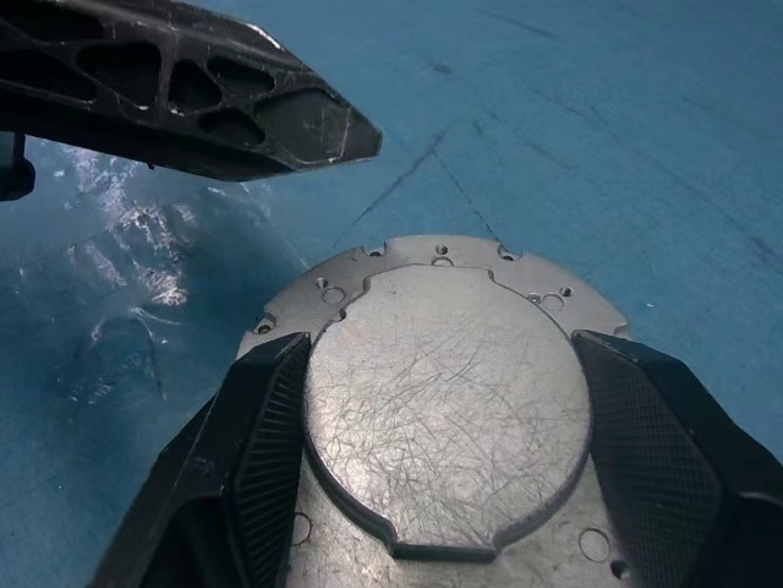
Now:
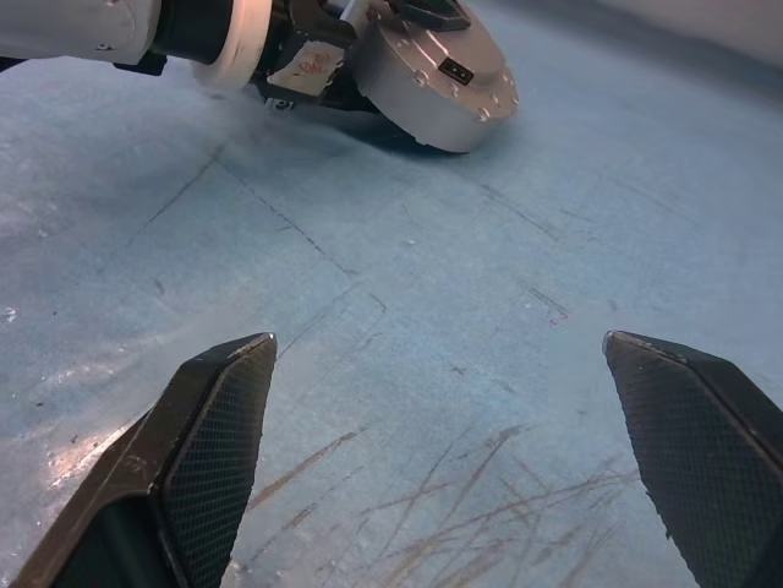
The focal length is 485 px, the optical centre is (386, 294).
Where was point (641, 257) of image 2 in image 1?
out of view
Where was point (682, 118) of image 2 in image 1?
out of view
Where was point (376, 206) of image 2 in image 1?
[613, 241]
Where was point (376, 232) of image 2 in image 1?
[609, 278]
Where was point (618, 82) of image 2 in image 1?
out of view
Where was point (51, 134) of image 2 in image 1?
hidden
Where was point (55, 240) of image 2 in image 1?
[262, 220]
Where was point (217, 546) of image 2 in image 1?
on the gripper
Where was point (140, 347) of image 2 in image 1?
hidden
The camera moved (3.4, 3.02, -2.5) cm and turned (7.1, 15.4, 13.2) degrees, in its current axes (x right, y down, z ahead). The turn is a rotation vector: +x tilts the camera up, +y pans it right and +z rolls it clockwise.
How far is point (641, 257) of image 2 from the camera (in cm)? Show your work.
In image 1: out of view, so can't triangulate
Estimated depth: about 21.8 cm
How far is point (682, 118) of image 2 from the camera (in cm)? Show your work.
In image 1: out of view, so can't triangulate
Estimated depth: about 31.7 cm
